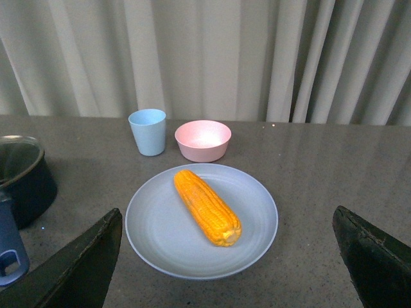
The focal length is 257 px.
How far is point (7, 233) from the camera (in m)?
0.31
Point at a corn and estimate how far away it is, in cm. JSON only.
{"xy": [207, 207], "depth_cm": 36.1}
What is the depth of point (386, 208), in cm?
43.0
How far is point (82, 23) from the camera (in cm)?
58.8
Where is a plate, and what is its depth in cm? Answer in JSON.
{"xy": [160, 236], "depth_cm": 37.3}
